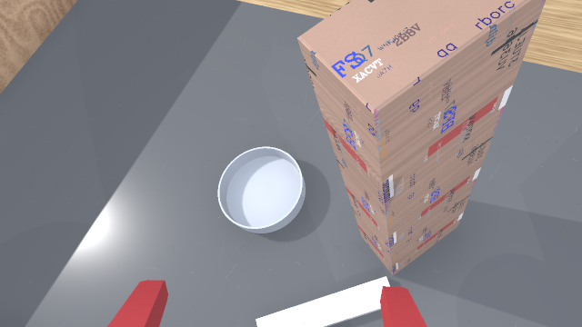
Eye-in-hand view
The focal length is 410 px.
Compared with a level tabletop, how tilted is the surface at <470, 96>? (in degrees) 90°
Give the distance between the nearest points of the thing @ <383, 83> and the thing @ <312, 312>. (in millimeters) 5 mm
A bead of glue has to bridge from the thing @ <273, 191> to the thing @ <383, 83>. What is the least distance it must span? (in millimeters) 55 mm
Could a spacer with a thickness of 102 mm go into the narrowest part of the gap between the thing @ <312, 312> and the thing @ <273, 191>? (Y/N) N
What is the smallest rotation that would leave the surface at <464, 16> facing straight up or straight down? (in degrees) 0°
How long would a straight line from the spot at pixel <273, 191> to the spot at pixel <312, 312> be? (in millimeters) 105 mm
